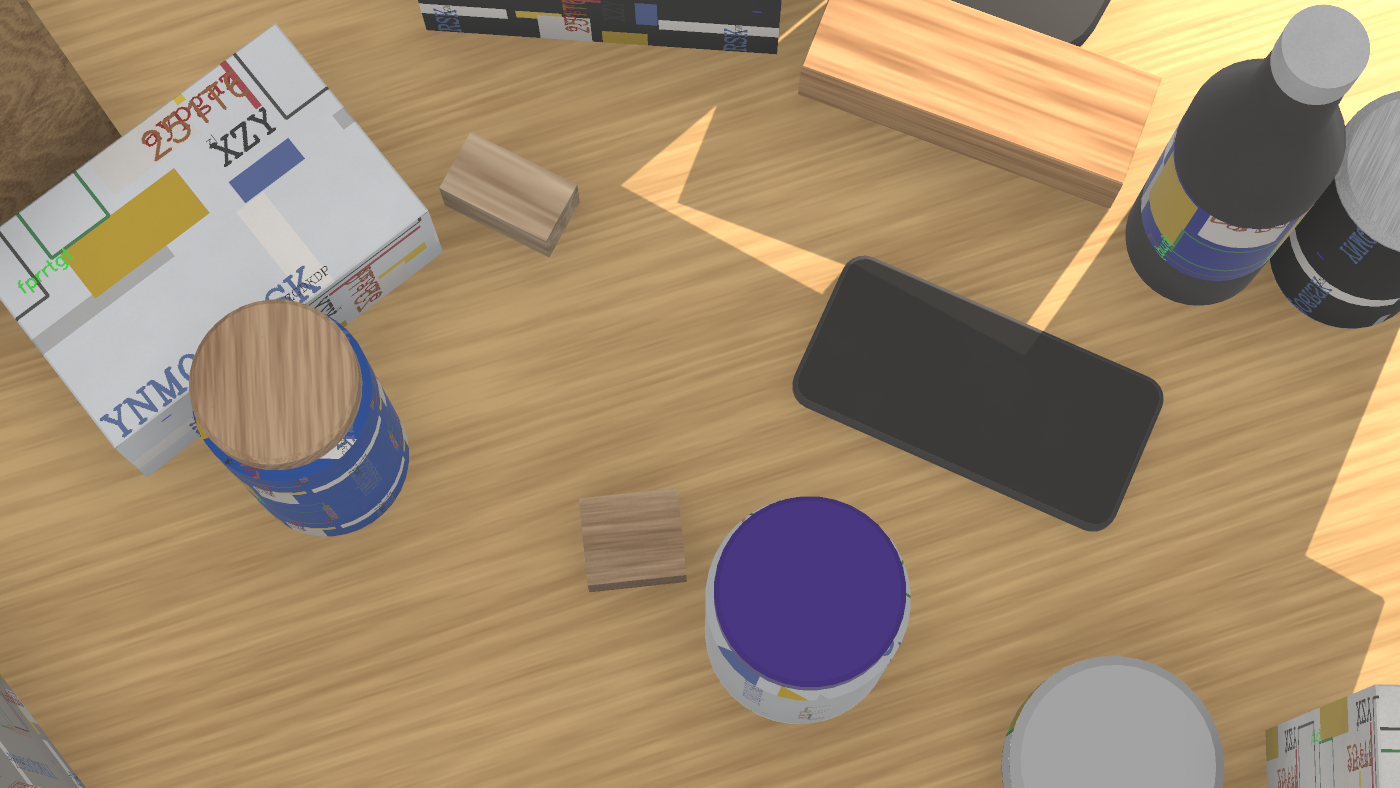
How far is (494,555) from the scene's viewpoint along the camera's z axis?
1053 millimetres

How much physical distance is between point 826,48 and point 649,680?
0.274m

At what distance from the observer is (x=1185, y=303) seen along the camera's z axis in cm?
107.6

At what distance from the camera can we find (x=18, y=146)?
100.0 centimetres

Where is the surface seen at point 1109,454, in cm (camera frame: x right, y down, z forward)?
(17.0, 2.5, 105.4)

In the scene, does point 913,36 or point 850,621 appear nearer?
point 850,621

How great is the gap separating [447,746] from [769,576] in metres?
0.183

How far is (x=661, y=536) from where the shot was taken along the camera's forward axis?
103.5 centimetres

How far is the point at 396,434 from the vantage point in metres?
1.013

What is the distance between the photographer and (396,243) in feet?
3.376

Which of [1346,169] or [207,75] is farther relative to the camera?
[207,75]

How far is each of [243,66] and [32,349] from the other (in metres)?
0.154

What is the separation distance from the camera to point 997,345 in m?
1.065

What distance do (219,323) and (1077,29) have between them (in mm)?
400

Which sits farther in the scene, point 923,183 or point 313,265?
point 923,183

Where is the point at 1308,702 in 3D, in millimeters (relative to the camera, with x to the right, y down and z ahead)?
(249, 126, 1040)

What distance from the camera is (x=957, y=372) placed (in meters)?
1.062
